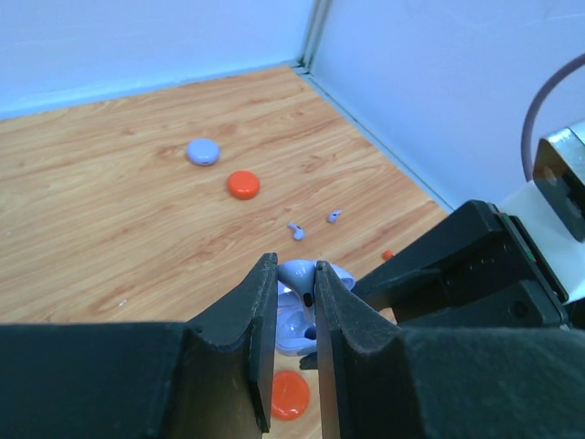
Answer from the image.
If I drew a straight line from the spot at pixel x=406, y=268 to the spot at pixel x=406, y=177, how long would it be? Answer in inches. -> Around 20 inches.
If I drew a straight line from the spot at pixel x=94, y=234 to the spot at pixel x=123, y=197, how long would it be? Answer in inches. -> Around 3 inches.
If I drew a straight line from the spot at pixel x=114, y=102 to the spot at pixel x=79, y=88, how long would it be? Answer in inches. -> Around 2 inches.
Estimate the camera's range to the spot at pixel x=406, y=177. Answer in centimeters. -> Approximately 67 centimeters.
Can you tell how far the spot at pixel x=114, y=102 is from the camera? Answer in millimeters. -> About 596 millimeters.
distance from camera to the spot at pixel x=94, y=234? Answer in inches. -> Looks like 17 inches.
